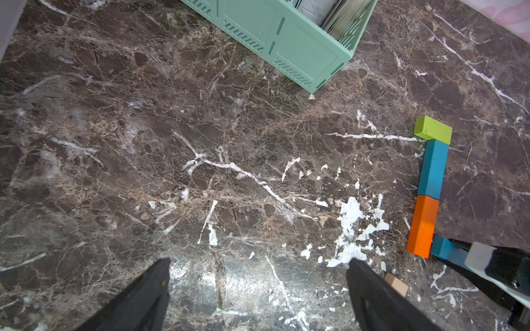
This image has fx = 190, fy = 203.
(1) How far must the arm move sideways so the gripper is aligned with the orange block seen at column 424, row 221?
Solution: right 262 mm
(2) Q: how far are the fingertips from the lime-green block seen at column 429, row 129?
Solution: 368 mm
(3) how far ahead of the gripper tips is the orange block seen at column 424, row 221 along its axis
Solution: 161 mm
(4) How far does the hand have to reach forward to get level with the teal body block seen at column 435, row 159?
Solution: 214 mm
(5) Which way should the end effector shift to line up with the teal body block seen at column 435, row 159, left or right?
Solution: right
